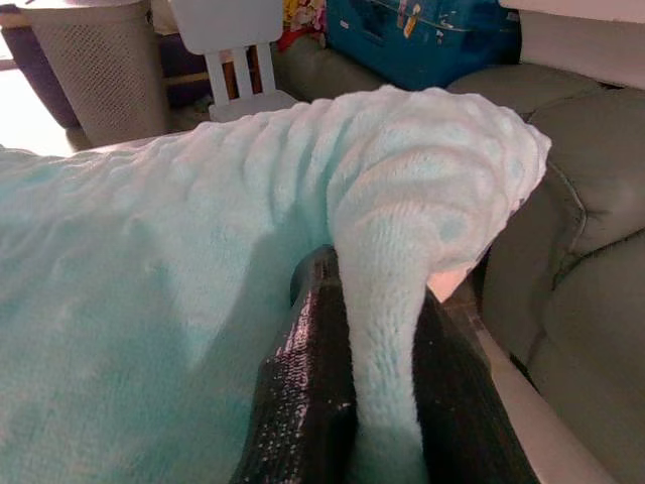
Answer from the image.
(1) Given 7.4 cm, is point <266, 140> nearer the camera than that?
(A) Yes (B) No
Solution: (B)
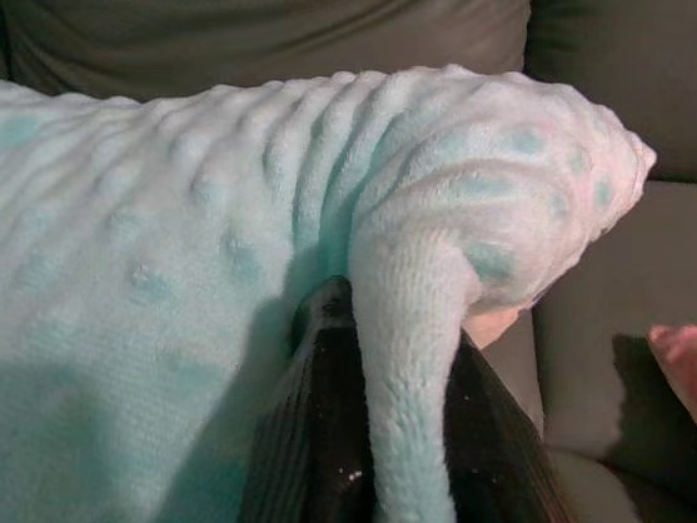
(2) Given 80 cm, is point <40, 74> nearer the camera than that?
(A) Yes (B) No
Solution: (A)
